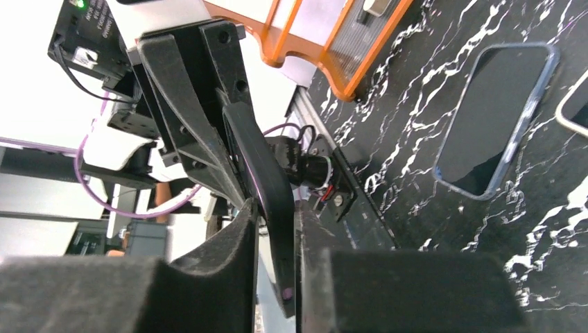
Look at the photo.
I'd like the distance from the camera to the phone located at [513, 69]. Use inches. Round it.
11 in

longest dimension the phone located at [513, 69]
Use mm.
153 mm

